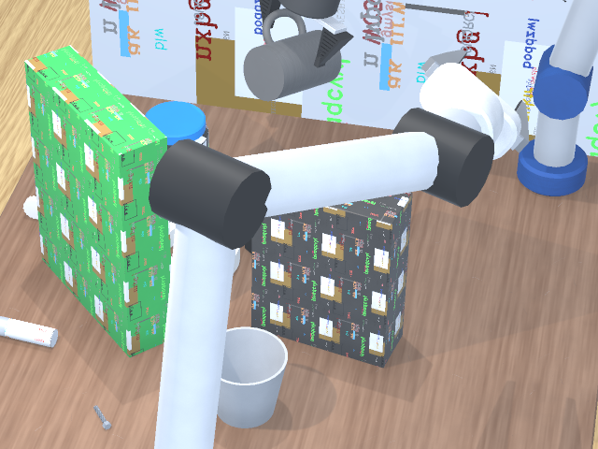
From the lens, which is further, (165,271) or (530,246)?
(530,246)

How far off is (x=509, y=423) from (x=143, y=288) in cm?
41.9

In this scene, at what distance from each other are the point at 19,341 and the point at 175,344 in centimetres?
59.3

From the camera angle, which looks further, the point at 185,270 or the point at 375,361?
the point at 375,361

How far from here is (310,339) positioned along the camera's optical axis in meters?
2.071

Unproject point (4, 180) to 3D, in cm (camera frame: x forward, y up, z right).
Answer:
(336.2, 8.0, -53.2)

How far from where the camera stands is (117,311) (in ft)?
6.690

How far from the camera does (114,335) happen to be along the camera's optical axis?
6.797ft

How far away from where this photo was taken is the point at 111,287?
79.84 inches

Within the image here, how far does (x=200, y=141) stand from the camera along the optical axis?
2173 millimetres

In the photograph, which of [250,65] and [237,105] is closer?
[250,65]

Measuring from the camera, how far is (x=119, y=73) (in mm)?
2612

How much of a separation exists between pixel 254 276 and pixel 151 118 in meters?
0.253

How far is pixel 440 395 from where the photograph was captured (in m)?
2.021

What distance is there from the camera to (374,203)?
1950mm

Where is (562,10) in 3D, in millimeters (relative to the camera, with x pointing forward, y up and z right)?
(2408, 276, 340)

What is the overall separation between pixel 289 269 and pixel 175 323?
0.518m
